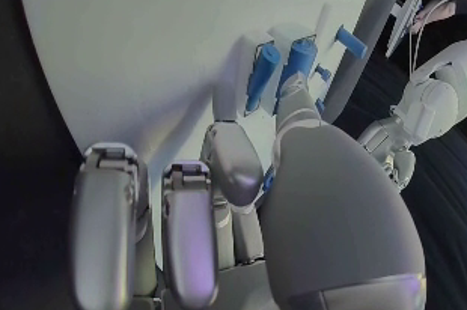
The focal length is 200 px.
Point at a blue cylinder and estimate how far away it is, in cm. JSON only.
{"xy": [268, 59], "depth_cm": 12.7}
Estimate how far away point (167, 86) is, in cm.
10.4
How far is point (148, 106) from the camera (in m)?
0.10
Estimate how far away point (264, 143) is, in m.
0.27
